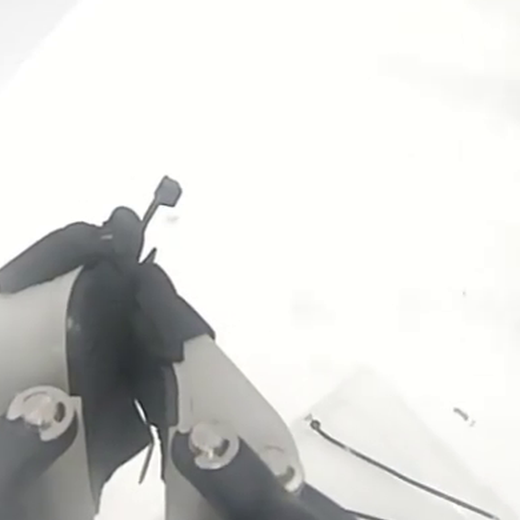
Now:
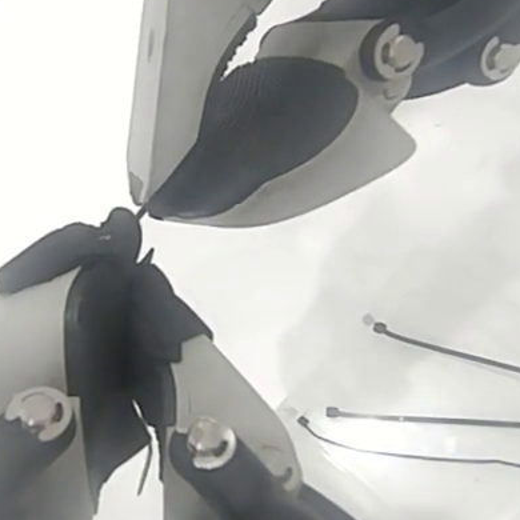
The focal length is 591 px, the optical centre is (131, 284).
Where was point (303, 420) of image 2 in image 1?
hidden
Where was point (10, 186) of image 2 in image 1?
[10, 216]
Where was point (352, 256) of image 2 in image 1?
[302, 360]
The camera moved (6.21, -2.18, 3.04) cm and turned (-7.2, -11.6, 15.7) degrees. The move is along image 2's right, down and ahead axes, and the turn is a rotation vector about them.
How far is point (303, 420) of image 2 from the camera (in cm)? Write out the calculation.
In image 1: hidden, so can't triangulate
Estimated depth: about 27.9 cm
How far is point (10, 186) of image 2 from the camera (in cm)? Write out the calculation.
In image 1: (10, 216)
Lens distortion: small
Corrected for the turn = (10, 216) rotated by (7.2, 11.6, -15.7) degrees = (105, 162)
Parallax in x = 105 - 10 = 95 px
Pixels from centre = 105 - 131 = -26 px
Depth = (focal length * move right - pixels from centre * move ahead) / parallax = (591 * 6.21 - (-26) * 3.04) / 95 = (3670.11 - (-79.04)) / 95 = 3749.15 / 95 = 39.5 cm
